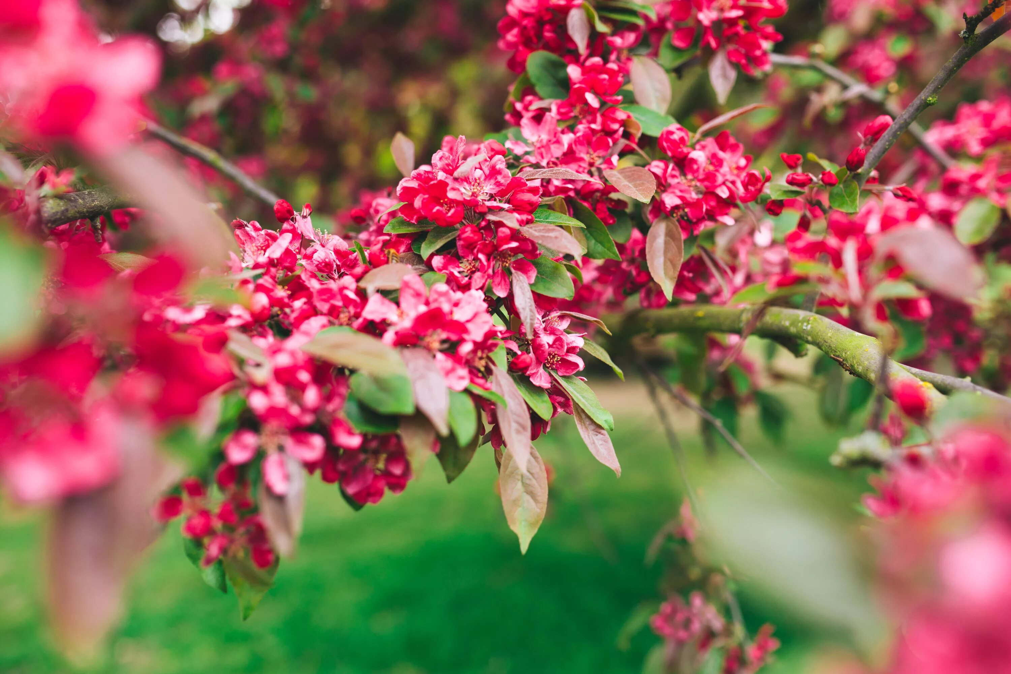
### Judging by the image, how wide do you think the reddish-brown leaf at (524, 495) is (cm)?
2.6

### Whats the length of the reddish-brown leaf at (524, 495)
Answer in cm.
5.8

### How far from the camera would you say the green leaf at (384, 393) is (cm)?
32.6

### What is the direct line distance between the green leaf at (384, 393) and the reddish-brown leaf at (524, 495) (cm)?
11.5

